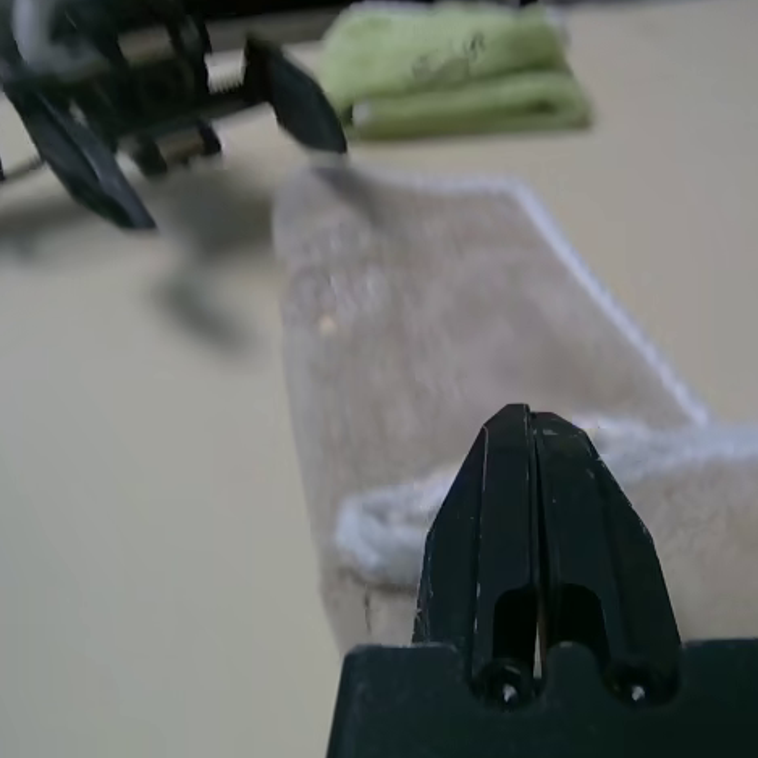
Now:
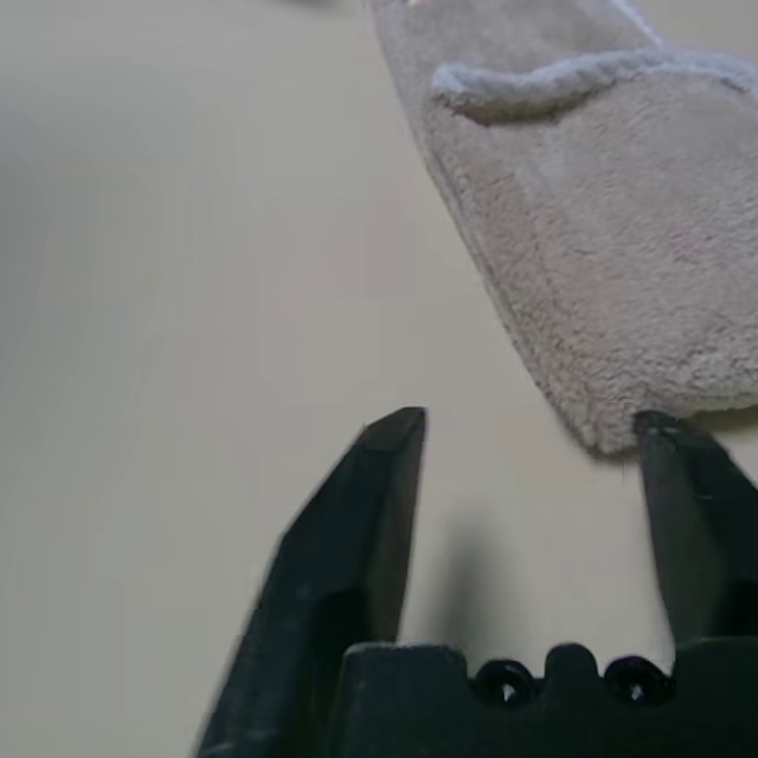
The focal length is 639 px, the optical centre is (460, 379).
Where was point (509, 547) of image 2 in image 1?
out of view
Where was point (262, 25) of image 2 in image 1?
[140, 371]
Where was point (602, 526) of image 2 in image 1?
out of view
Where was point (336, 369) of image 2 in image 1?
out of view
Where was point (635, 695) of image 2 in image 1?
on the gripper
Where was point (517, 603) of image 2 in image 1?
out of view
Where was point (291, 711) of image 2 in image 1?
on the gripper
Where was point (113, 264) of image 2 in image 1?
out of view
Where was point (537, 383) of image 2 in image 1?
out of view
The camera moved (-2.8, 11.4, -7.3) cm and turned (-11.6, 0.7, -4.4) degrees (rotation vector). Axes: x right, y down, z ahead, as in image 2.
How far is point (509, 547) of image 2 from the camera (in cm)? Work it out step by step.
Match in image 1: out of view, so can't triangulate
Depth ≈ 15.0 cm
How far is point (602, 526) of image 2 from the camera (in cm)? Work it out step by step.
Match in image 1: out of view, so can't triangulate
Depth ≈ 15.4 cm
